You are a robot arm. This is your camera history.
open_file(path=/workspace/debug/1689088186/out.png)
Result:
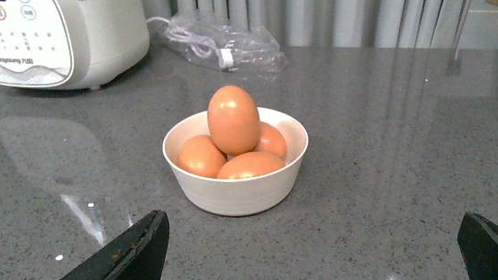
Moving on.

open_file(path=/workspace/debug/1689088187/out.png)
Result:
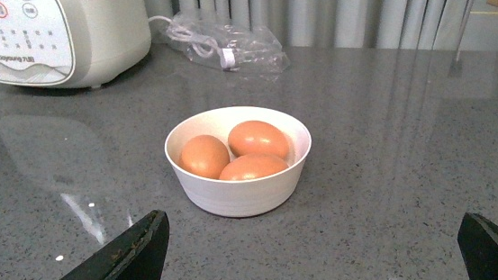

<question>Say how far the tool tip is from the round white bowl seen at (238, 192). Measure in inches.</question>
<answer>about 6 inches</answer>
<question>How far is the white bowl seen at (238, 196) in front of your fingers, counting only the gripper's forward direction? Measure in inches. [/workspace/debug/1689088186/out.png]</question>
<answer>about 5 inches</answer>
